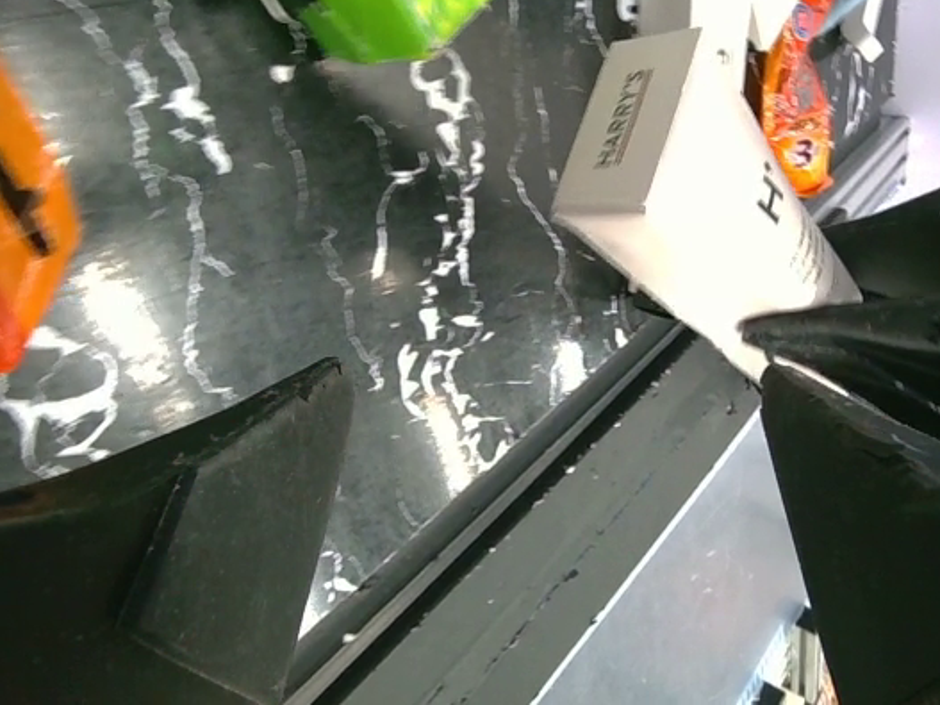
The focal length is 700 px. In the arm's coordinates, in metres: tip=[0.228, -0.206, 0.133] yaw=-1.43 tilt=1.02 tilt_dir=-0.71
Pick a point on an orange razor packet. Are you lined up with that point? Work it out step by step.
Orange razor packet: at (38, 222)
Going straight down, the gripper lands at: (265, 274)
Error right in the picture ~ -0.062 m
Error up in the picture ~ 0.027 m
Picture right, in the arm's axes = (cos(yaw), sin(yaw)) = (cos(-1.43), sin(-1.43)) = (0.140, -0.990)
Picture up, in the arm's axes = (-sin(yaw), cos(yaw)) = (0.990, 0.140)
Move = error right * picture right + error up * picture up = -0.062 * (0.140, -0.990) + 0.027 * (0.990, 0.140) = (0.018, 0.065) m
Goal = tip + move = (0.228, -0.206) + (0.018, 0.065) = (0.246, -0.141) m
Distance to move = sqrt(0.018**2 + 0.065**2) = 0.067 m
Lined up (within 0.02 m)? 0.067 >= 0.02, so no
